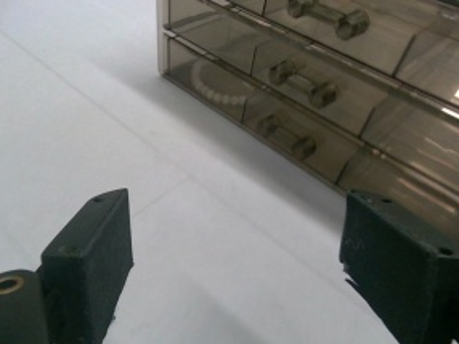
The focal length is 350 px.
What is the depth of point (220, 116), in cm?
23.7
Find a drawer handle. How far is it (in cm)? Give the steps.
Position in the image: (321, 92)
Edges: (270, 67), (334, 100)
Apparent size = sqrt((334 - 270)^2 + (100 - 67)^2) = 72 px
Physical size: about 3.7 cm
Distance from the camera = focal length * physical size / apparent size = 350 * 3.7 / 72 = 18.0 cm
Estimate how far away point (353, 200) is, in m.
0.10
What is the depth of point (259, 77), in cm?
19.9
